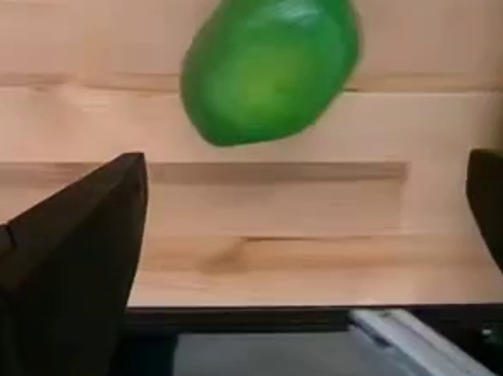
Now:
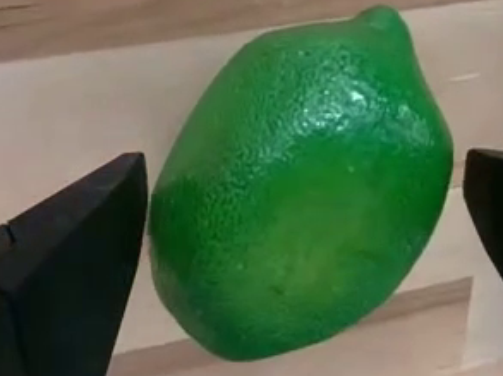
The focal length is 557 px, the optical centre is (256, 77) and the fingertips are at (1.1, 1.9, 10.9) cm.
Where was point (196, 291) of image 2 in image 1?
[197, 90]
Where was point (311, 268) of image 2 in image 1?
[260, 91]
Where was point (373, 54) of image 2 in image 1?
out of view
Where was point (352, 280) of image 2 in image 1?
[284, 103]
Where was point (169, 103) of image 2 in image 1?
[210, 0]
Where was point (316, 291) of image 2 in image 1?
[263, 104]
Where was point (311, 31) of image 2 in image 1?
out of view
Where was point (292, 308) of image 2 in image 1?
[249, 112]
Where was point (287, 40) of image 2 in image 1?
out of view
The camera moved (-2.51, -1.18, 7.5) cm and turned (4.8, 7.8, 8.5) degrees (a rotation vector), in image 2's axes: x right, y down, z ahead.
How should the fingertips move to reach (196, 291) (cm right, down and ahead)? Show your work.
Same point in image 1: (197, 90)
Lens distortion: small
Corrected for the turn = (197, 90) rotated by (-4.8, -7.8, -8.5) degrees = (125, 152)
Parallax in y = 152 - 291 = -139 px
Pixels from centre = 152 - 77 = 75 px
Depth = (focal length * move down - pixels from centre * move ahead) / parallax = (557 * (-1.18) - 75 * 7.5) / (-139) = (-657.26 - 562.5) / (-139) = -1219.76 / (-139) = 8.8 cm
Right of the camera = (x - centre x) * depth / focal length = (196 - 256) * 8.8 / 557 = -0.9 cm
Down from the camera = (y - centre y) * depth / focal length = (291 - 77) * 8.8 / 557 = 3.4 cm
From the fingertips = (right, down, depth) - fingertips = (-0.9, 3.4, 8.8) - (1.1, 1.9, 10.9) = (-2.0, 1.5, -2.1) cm
Between the fingers? maybe
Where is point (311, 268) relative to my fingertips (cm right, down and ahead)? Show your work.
Same point in image 1: (260, 91)
Lens distortion: small
Corrected for the turn = (260, 91) rotated by (-4.8, -7.8, -8.5) degrees = (189, 143)
Parallax in y = 143 - 268 = -125 px
Pixels from centre = 143 - 77 = 66 px
Depth = (focal length * move down - pixels from centre * move ahead) / parallax = (557 * (-1.18) - 66 * 7.5) / (-125) = (-657.26 - 495) / (-125) = -1152.26 / (-125) = 9.2 cm
Right of the camera = (x - centre x) * depth / focal length = (311 - 256) * 9.2 / 557 = 0.9 cm
Down from the camera = (y - centre y) * depth / focal length = (268 - 77) * 9.2 / 557 = 3.2 cm
From the fingertips = (right, down, depth) - fingertips = (0.9, 3.2, 9.2) - (1.1, 1.9, 10.9) = (-0.2, 1.3, -1.7) cm
Between the fingers? yes
